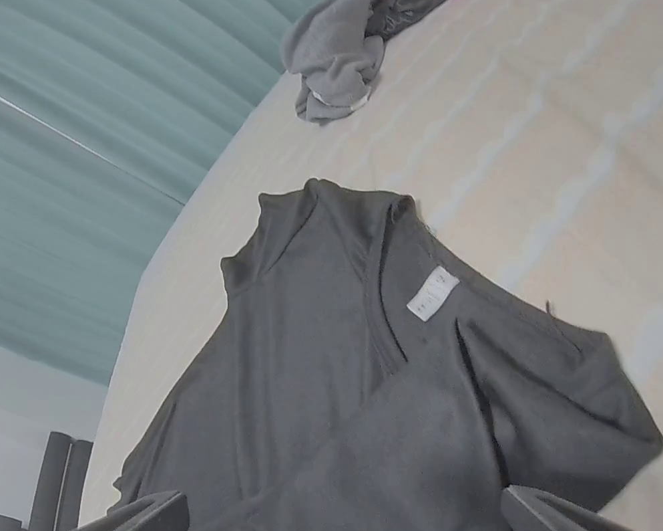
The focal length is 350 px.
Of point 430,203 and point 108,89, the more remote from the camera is point 108,89.
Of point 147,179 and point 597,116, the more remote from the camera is point 147,179.
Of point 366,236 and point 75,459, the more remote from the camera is point 75,459.
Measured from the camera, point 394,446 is 15 centimeters away.
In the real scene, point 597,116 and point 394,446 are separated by 22 centimeters, point to point.
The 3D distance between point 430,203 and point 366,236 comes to 5 centimeters.
